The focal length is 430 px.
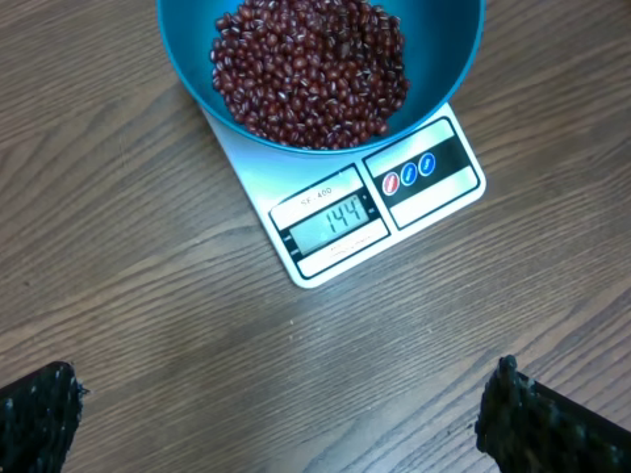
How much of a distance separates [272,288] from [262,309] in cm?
1.7

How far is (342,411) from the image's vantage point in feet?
0.98

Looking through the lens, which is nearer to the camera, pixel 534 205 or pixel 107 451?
pixel 107 451

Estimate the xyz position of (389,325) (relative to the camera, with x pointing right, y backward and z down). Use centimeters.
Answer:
(5.2, -30.6, 6.3)

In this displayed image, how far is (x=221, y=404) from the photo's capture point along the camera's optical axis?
292mm

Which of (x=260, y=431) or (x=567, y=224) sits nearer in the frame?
(x=260, y=431)

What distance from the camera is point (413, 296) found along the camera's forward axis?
309mm

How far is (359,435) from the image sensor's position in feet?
0.97

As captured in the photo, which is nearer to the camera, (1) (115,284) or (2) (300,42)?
(2) (300,42)

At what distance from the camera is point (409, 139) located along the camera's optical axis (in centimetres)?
29.8

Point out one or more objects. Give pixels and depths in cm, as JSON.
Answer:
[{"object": "small dark red-brown beans", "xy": [310, 68], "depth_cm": 25.6}, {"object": "flat white scale", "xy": [444, 178], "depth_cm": 30.1}]

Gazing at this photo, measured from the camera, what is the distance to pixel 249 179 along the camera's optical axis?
28.6 centimetres

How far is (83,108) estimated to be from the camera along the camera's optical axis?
0.30 meters

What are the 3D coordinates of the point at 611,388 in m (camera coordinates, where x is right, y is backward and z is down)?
(0.210, -0.314, 0.108)

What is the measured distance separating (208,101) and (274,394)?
0.20 meters

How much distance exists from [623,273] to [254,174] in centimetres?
27.6

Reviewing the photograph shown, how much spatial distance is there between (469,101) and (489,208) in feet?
0.27

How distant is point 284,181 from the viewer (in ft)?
0.94
